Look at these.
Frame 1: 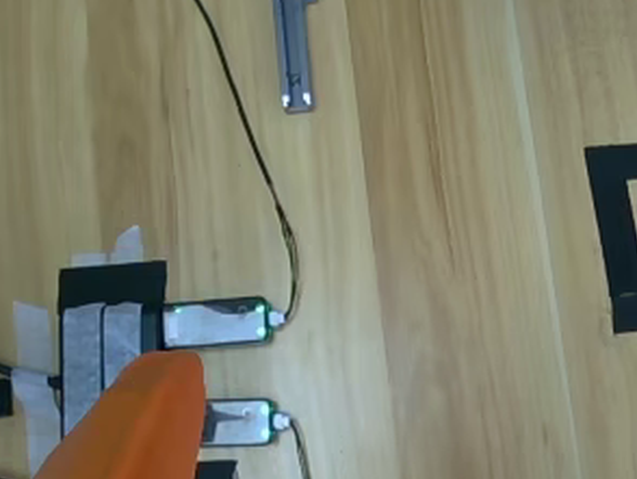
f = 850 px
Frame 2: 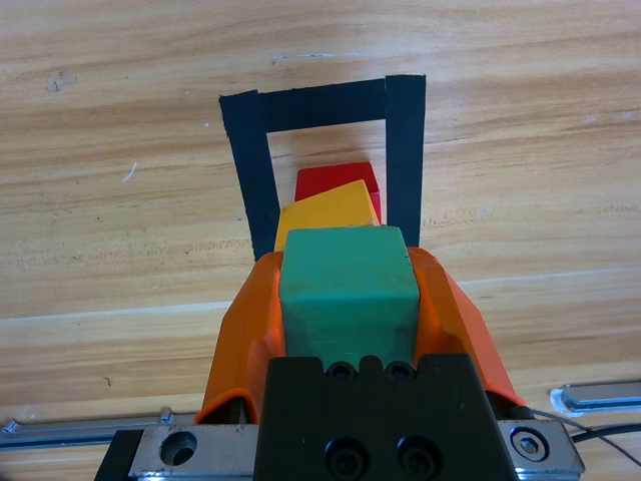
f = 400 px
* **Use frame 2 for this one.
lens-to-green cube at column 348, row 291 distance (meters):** 0.111
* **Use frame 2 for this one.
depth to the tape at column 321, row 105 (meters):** 0.198
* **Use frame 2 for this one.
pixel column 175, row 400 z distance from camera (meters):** 0.320
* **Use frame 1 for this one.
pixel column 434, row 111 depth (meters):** 0.464
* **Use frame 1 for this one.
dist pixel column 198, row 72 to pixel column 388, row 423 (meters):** 0.215
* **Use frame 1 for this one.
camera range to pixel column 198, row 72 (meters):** 0.481
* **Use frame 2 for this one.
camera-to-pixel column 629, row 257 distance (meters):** 0.248
